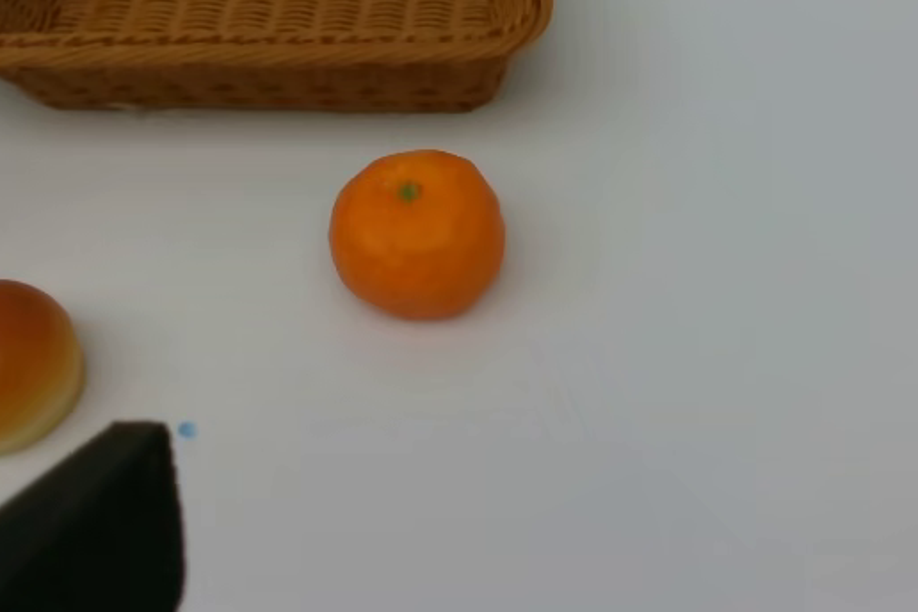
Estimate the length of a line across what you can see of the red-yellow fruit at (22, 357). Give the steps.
True span ~ 6.1 cm
Edges: (22, 283), (22, 449)
Apparent span = 449 - 283 = 166 px
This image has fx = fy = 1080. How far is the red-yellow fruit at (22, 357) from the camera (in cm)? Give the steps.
Distance = focal length * true span / apparent span = 1080 * 6.1 / 166 = 39.7 cm
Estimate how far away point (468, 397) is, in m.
0.43
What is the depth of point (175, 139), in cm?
52.3
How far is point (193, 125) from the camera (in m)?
0.53
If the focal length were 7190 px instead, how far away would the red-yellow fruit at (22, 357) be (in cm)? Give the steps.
Distance = focal length * true span / apparent span = 7190 * 6.1 / 166 = 264.2 cm
